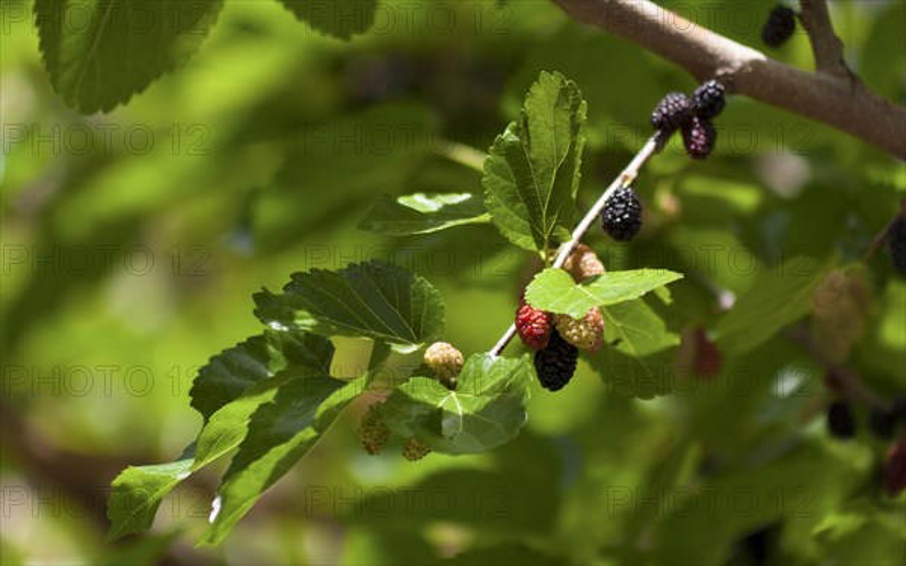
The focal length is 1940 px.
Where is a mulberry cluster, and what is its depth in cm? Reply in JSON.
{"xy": [692, 116], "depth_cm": 65.4}
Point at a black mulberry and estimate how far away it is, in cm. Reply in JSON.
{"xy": [556, 362], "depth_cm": 59.1}
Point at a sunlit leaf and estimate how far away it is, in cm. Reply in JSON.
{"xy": [538, 166], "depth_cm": 59.7}
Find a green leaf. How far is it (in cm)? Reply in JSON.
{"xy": [203, 452], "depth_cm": 56.9}
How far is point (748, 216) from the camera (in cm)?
84.3
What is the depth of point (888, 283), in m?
0.786
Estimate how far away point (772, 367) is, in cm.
87.3
